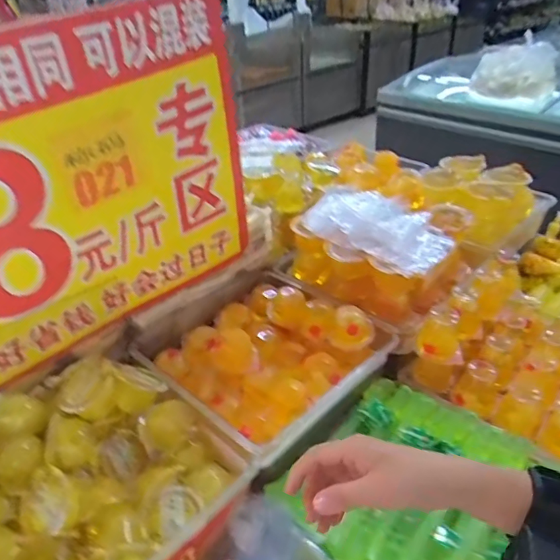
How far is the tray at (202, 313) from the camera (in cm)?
76.0
